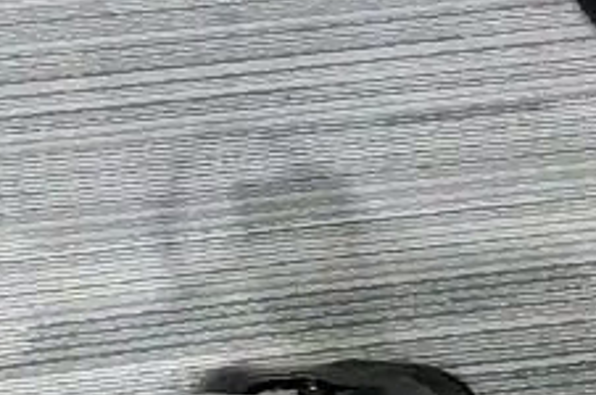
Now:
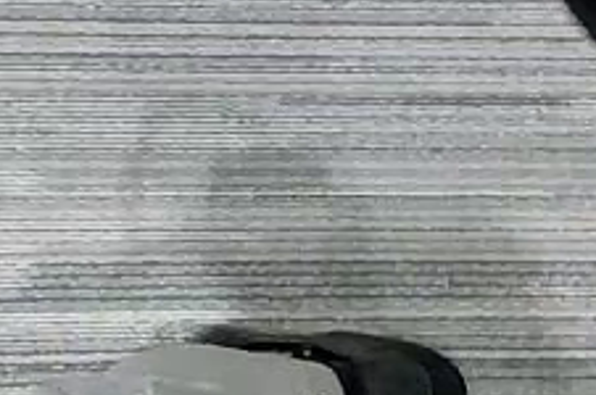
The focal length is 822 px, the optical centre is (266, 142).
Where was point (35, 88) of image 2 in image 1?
[18, 150]
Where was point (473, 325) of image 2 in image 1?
[479, 339]
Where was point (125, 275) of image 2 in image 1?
[125, 327]
